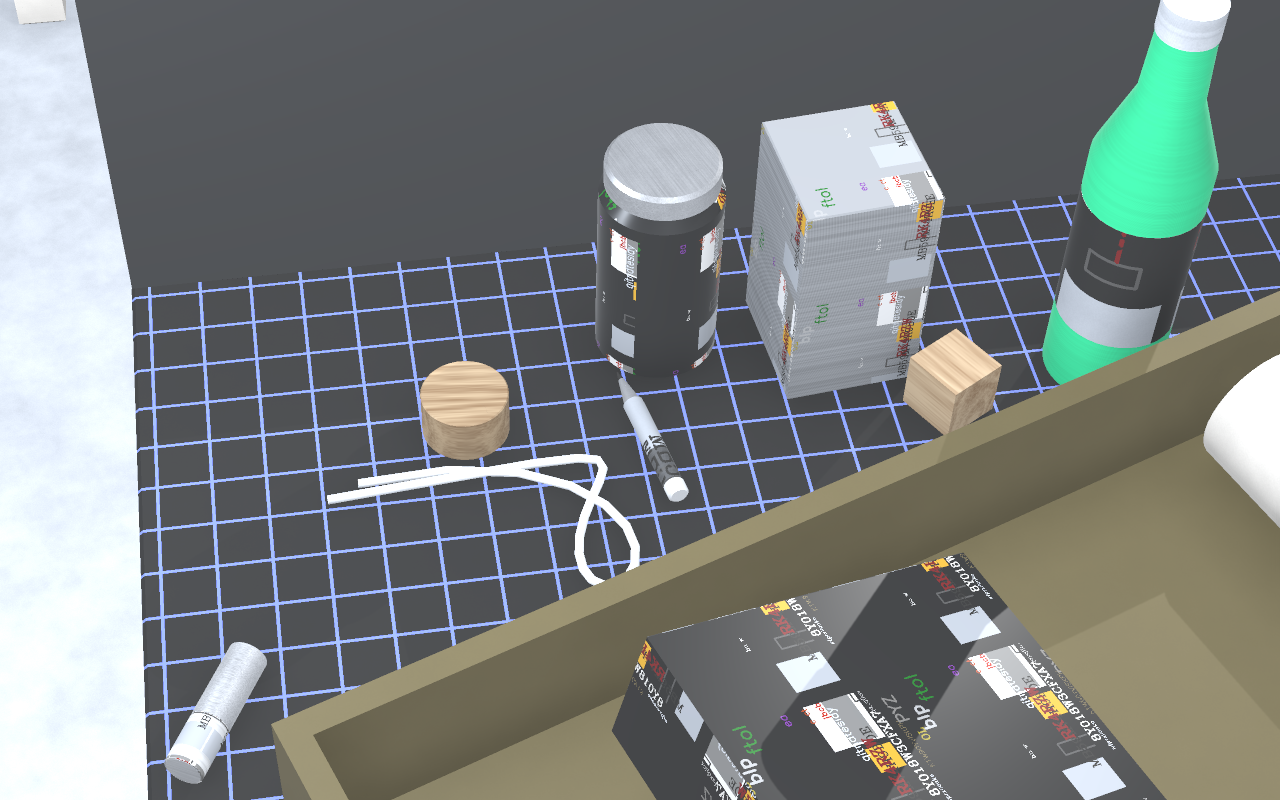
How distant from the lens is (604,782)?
0.972 metres

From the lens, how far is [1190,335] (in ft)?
3.485

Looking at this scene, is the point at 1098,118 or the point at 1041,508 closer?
the point at 1041,508

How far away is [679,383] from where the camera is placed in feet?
3.720

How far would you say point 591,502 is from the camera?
107.5 cm

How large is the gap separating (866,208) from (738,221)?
302mm

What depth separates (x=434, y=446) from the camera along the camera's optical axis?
43.15 inches

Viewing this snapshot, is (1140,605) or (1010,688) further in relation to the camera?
(1140,605)

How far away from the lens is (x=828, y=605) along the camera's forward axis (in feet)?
3.093

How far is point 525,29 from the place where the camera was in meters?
1.204

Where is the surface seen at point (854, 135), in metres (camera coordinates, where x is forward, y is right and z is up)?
(1.076, 0.103, 0.127)

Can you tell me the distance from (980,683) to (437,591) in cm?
26.2

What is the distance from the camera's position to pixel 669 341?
3.638 feet

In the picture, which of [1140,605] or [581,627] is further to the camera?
[1140,605]

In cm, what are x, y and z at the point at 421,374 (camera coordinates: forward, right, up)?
(113.3, -11.1, 1.3)

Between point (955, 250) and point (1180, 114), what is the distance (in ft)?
0.700

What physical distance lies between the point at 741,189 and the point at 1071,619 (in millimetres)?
388
